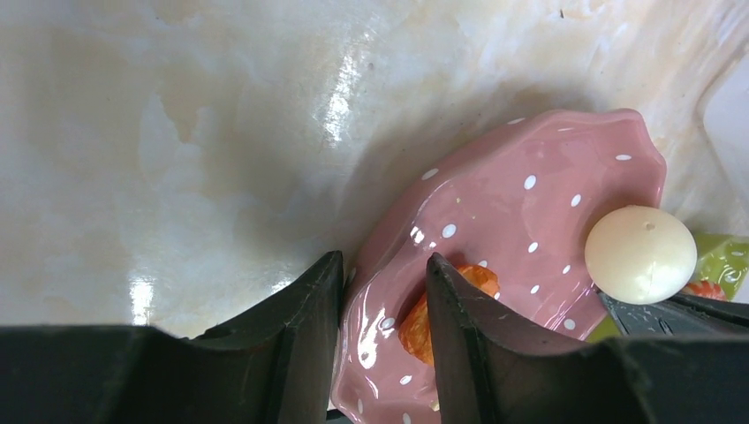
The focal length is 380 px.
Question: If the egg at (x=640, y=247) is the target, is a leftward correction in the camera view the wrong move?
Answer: Yes.

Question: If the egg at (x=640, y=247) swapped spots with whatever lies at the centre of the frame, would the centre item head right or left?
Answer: Right.

